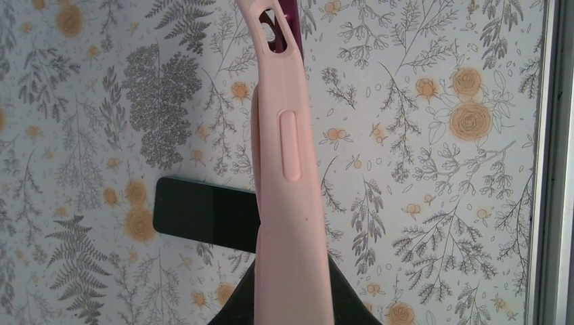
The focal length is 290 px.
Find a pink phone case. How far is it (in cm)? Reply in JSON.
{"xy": [287, 170], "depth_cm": 5.9}
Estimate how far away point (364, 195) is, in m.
0.321
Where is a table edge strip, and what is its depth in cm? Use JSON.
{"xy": [558, 163], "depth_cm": 28.7}
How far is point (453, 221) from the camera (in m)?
0.306
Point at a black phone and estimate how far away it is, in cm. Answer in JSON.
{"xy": [204, 214], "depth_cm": 34.7}
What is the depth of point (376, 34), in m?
0.310
